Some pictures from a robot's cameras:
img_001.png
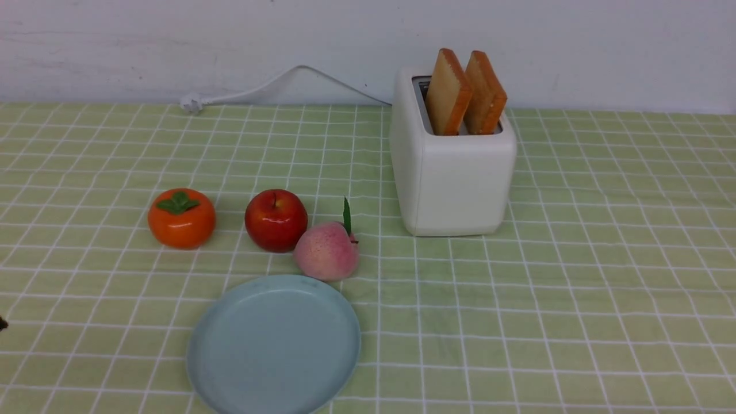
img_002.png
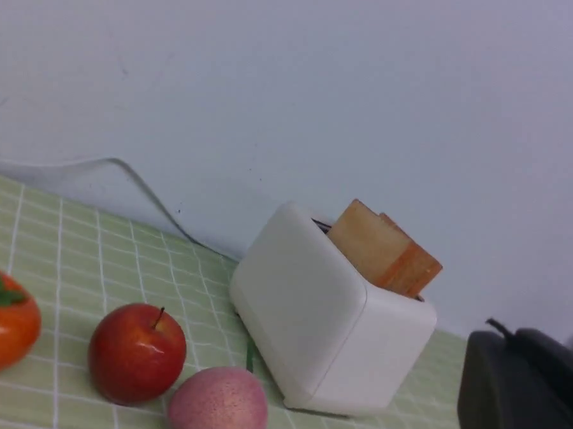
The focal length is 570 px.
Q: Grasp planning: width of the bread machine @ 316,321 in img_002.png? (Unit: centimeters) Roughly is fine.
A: 15
